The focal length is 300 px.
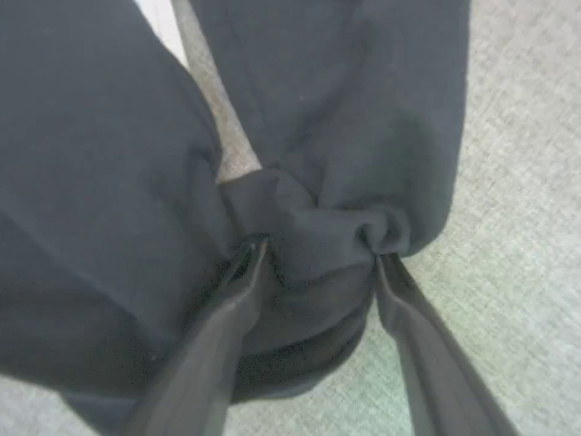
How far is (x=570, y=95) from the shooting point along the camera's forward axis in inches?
3.67

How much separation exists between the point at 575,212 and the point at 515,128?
0.036m

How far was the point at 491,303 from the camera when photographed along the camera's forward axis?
0.098m

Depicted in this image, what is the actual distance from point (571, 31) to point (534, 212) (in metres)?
0.064

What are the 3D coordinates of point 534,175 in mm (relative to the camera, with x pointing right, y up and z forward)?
(83, 15, 97)

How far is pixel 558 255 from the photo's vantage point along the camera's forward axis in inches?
3.83

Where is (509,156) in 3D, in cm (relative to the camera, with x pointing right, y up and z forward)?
(7.5, 2.1, 9.7)

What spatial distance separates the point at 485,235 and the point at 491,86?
0.166 feet

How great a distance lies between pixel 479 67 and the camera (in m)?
0.095

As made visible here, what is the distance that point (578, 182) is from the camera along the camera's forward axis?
9.4 centimetres

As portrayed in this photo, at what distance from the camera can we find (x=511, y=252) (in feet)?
0.326

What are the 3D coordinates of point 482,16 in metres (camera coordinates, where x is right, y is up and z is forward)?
(0.065, 0.069, 0.096)

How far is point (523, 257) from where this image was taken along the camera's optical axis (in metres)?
0.099

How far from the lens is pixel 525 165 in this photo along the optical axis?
97 millimetres

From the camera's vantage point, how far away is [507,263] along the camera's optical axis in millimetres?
99

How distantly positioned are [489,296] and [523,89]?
7.1 centimetres
